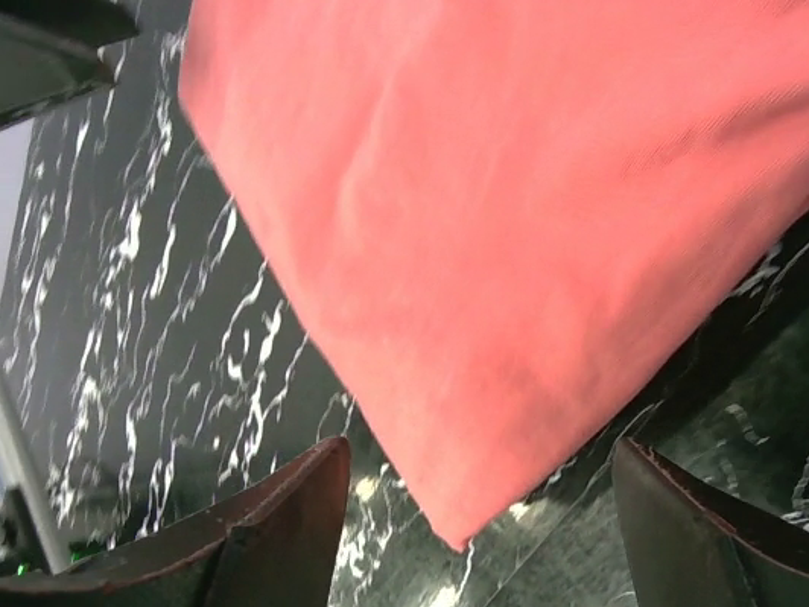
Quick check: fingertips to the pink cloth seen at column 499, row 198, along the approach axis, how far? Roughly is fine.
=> 6 centimeters
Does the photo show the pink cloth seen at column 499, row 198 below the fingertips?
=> No
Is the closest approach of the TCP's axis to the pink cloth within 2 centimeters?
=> No
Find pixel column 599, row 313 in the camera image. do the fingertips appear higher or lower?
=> Lower
